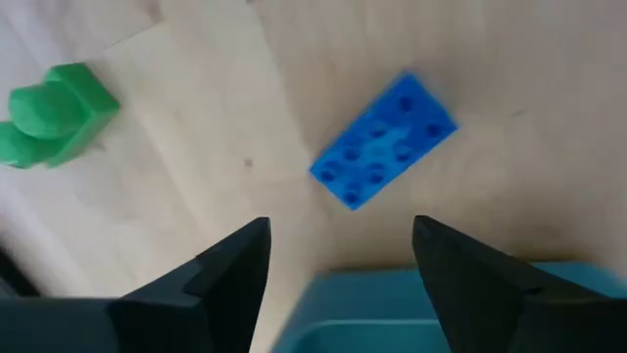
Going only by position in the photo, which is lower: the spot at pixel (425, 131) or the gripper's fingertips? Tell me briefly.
The gripper's fingertips are lower in the photo.
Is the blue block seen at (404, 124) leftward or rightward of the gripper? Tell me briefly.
Right, judging by the image.
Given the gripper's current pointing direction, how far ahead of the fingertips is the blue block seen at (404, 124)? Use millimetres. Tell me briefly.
Roughly 37 millimeters.
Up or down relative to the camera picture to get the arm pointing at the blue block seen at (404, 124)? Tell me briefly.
The answer is up.
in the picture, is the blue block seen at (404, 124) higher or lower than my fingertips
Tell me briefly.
In the picture, the blue block seen at (404, 124) appears higher than the fingertips.
